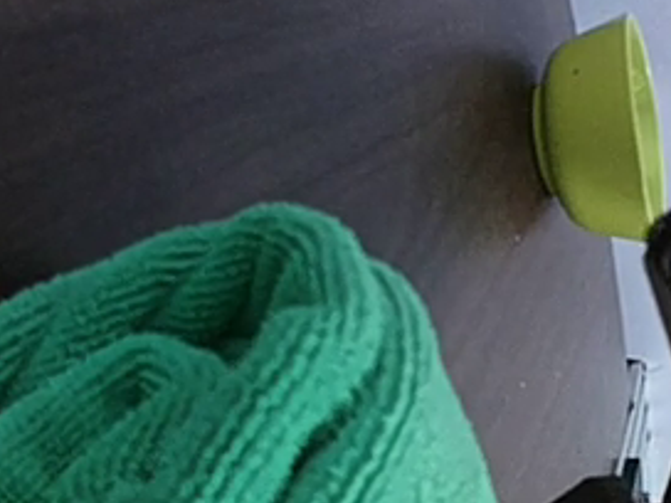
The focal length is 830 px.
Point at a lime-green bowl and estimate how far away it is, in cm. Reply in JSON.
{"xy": [595, 114], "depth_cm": 34.5}
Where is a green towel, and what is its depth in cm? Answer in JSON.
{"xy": [183, 477], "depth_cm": 7.0}
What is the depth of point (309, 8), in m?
0.194
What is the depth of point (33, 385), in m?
0.086
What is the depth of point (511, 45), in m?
0.360
